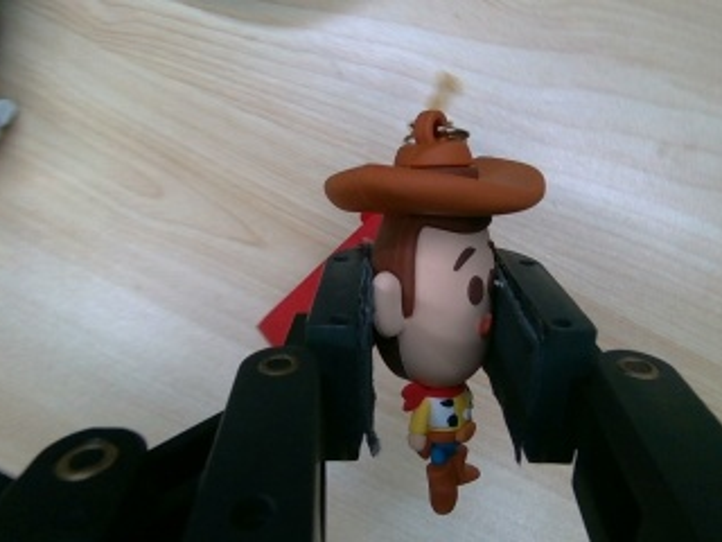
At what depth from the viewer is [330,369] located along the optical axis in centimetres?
7.7

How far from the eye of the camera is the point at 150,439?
0.21m

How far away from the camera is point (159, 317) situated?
0.702 ft

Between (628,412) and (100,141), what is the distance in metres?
0.23

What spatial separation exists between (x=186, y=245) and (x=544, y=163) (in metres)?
0.16

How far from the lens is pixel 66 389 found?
21.6cm

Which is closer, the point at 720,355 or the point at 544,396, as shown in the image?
the point at 544,396

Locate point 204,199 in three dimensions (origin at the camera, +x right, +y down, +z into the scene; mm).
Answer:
(-67, -31, 214)

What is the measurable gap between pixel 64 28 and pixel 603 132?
0.785 feet

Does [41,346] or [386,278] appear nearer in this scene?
[386,278]

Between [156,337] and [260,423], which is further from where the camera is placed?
[156,337]

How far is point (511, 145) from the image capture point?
0.20 metres

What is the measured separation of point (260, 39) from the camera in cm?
21.5

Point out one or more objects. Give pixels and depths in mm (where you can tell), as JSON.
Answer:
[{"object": "red strap", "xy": [294, 306]}, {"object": "cowboy figure keychain", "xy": [436, 315], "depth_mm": 89}]

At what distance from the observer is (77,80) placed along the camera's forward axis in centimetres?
22.1

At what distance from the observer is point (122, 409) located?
21.4cm

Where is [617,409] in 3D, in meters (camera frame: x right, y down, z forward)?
(0.034, 0.018, 0.063)

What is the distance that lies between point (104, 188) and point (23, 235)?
0.04 metres
